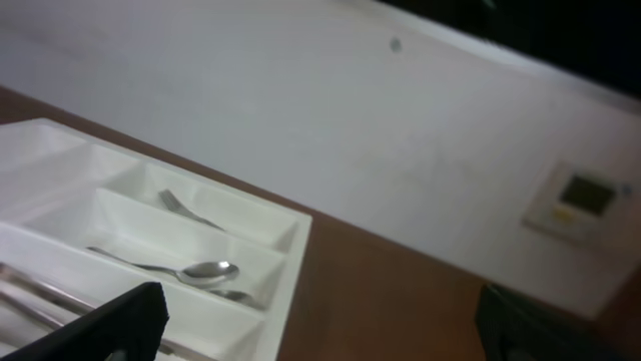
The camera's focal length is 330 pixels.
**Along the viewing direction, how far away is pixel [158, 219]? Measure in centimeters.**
Roughly 38.4 centimeters

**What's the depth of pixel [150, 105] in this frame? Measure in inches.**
Roughly 25.1 inches

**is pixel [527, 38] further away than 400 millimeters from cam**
Yes

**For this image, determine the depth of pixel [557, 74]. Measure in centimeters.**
Roughly 52.4 centimeters

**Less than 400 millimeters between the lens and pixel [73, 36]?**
No

